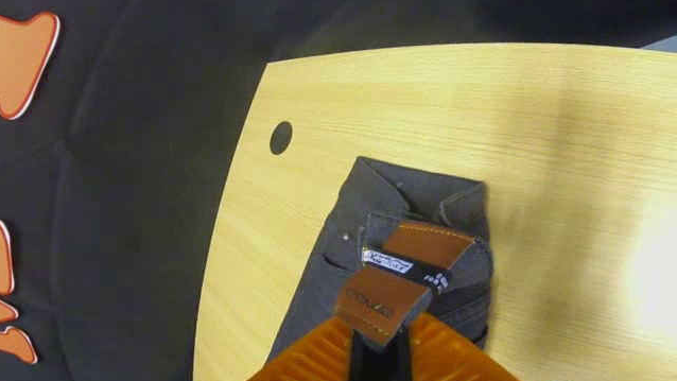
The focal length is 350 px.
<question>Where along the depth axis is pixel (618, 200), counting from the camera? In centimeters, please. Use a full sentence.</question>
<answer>Pixel (618, 200) sits 18.6 cm from the camera.</answer>
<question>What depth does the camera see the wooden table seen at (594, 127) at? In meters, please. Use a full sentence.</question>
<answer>The wooden table seen at (594, 127) appears at a camera distance of 0.207 m.</answer>
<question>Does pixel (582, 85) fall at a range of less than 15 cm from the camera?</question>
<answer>no</answer>
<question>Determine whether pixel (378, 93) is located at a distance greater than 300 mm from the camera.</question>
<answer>yes</answer>
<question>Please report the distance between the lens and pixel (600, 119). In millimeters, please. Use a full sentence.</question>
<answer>The z-distance from the camera to pixel (600, 119) is 204 mm.</answer>
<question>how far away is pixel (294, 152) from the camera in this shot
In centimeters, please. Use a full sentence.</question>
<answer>The estimated depth of pixel (294, 152) from the camera is 46.5 cm.</answer>
